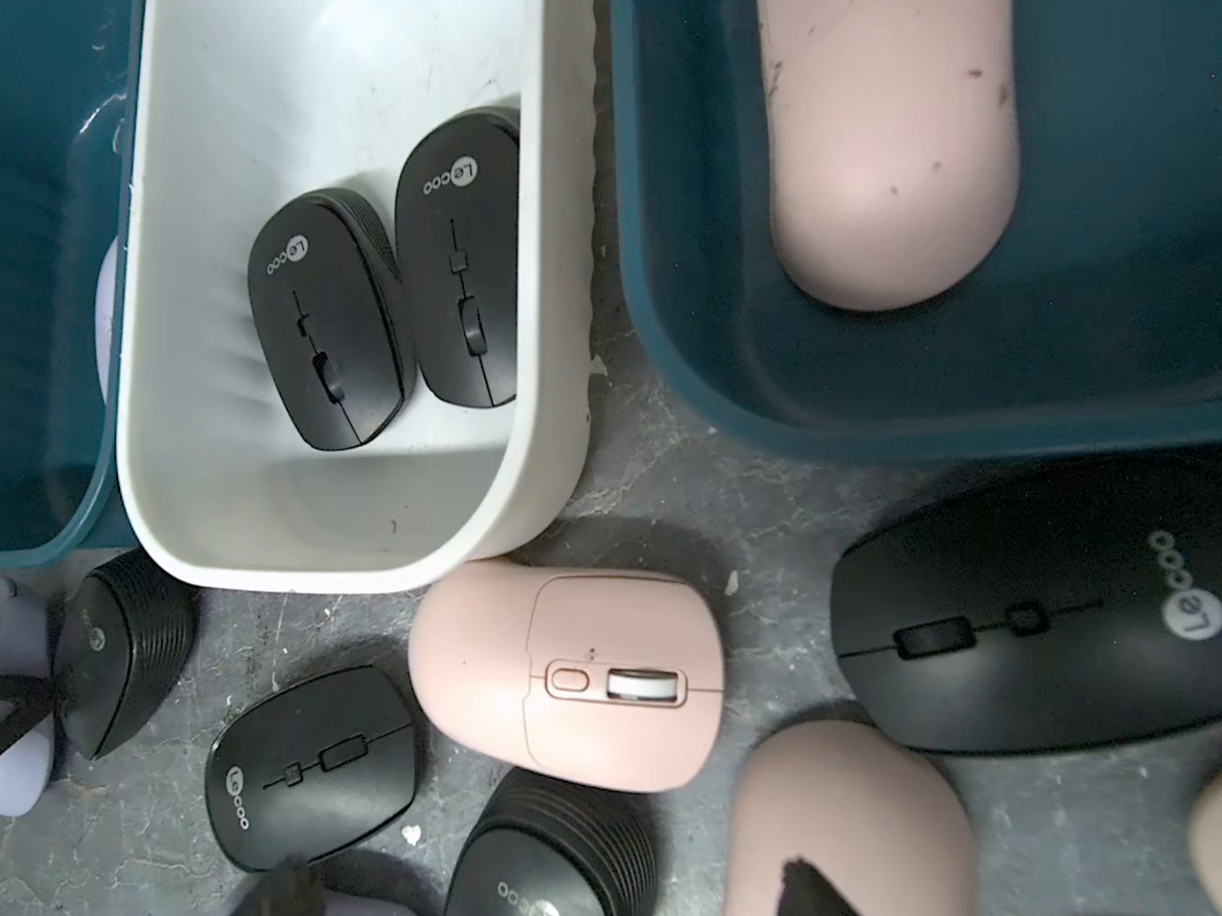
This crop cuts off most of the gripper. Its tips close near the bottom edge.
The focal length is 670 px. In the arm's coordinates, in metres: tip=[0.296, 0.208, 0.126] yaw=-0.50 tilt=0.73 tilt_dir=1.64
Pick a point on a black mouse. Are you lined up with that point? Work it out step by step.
Black mouse: at (552, 883)
Where the gripper would land, going straight down: (716, 753)
Gap right in the picture ≈ -0.043 m
Gap up in the picture ≈ -0.035 m
Picture right, in the arm's axes = (cos(yaw), sin(yaw)) = (cos(-0.50), sin(-0.50)) = (0.878, -0.479)
Picture up, in the arm's axes = (-sin(yaw), cos(yaw)) = (0.479, 0.878)
Move = gap right · picture right + gap up · picture up = -0.043 · (0.878, -0.479) + (-0.035) · (0.479, 0.878) = (-0.055, -0.010) m
New position = tip + move = (0.296, 0.208) + (-0.055, -0.010) = (0.241, 0.198) m
Length of the move = √((-0.055)² + (-0.010)²) = 0.056 m
Lined up (within 0.02 m)? 0.056 ≥ 0.02, so no
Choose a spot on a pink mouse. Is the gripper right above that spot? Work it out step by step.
Pink mouse: at (565, 668)
Where the gripper would land, going straight down: (716, 753)
Gap right in the picture ≈ -0.037 m
Gap up in the picture ≈ 0.021 m
Picture right, in the arm's axes = (cos(yaw), sin(yaw)) = (cos(-0.50), sin(-0.50)) = (0.878, -0.479)
Picture up, in the arm's axes = (-sin(yaw), cos(yaw)) = (0.479, 0.878)
Move = gap right · picture right + gap up · picture up = -0.037 · (0.878, -0.479) + 0.021 · (0.479, 0.878) = (-0.022, 0.036) m
New position = tip + move = (0.296, 0.208) + (-0.022, 0.036) = (0.274, 0.244) m
Length of the move = √((-0.022)² + 0.036²) = 0.042 m
Lined up (within 0.02 m)? 0.042 ≥ 0.02, so no
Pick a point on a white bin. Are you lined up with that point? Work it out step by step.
White bin: at (334, 30)
Where the gripper would land, going straight down: (716, 753)
Gap right in the picture ≈ -0.151 m
Gap up in the picture ≈ 0.259 m
Picture right, in the arm's axes = (cos(yaw), sin(yaw)) = (cos(-0.50), sin(-0.50)) = (0.878, -0.479)
Picture up, in the arm's axes = (-sin(yaw), cos(yaw)) = (0.479, 0.878)
Move = gap right · picture right + gap up · picture up = -0.151 · (0.878, -0.479) + 0.259 · (0.479, 0.878) = (-0.009, 0.300) m
New position = tip + move = (0.296, 0.208) + (-0.009, 0.300) = (0.287, 0.508) m
Length of the move = √((-0.009)² + 0.300²) = 0.300 m
Lined up (within 0.02 m)? 0.300 ≥ 0.02, so no
